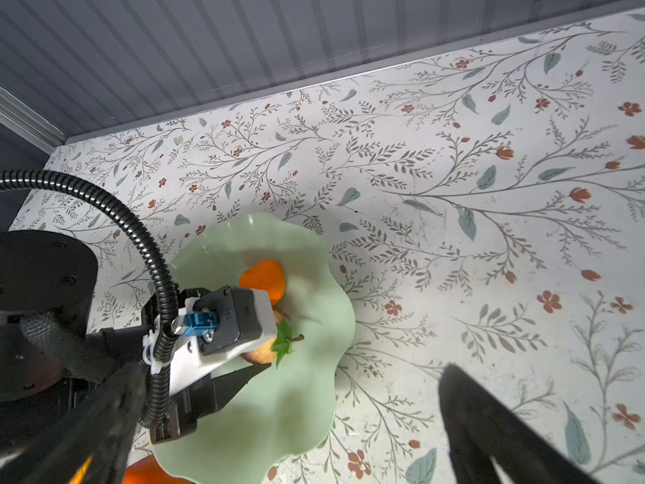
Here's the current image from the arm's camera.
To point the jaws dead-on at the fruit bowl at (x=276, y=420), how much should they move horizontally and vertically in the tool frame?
1.2 centimeters to the left / 18.8 centimeters down
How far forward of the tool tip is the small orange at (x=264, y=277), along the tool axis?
roughly 19.2 centimeters
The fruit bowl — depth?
roughly 26.6 centimeters
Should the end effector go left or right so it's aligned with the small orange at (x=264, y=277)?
left
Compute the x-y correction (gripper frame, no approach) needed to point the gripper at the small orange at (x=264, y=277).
2.7 centimeters to the left / 11.2 centimeters down
